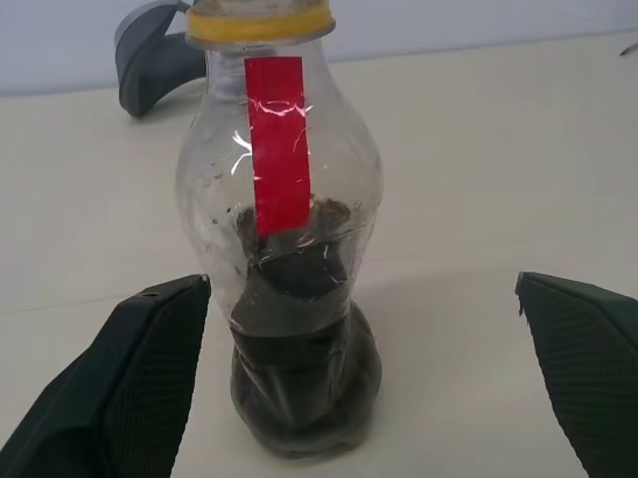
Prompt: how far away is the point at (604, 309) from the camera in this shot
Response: 7.3 centimeters.

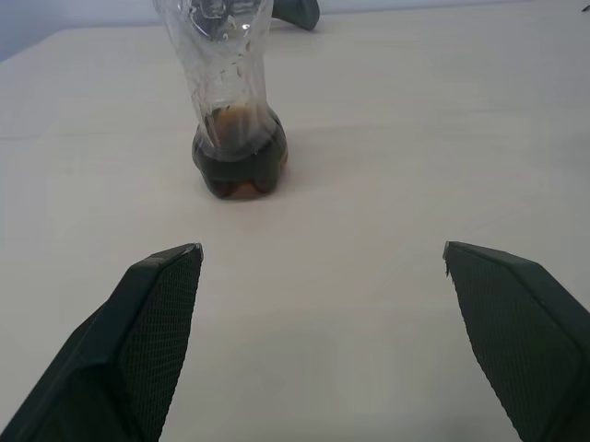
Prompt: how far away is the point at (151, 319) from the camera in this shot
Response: 6.7 centimeters.

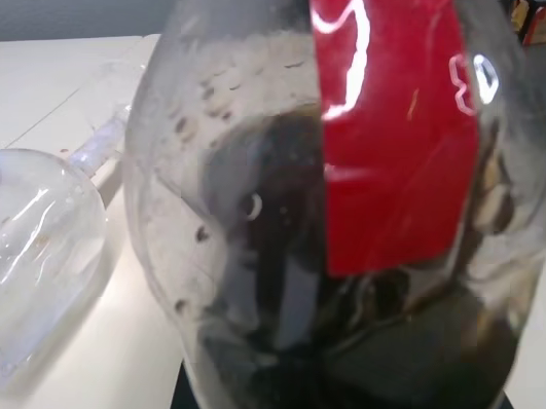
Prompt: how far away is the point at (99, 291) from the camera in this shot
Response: 21.4 centimeters.

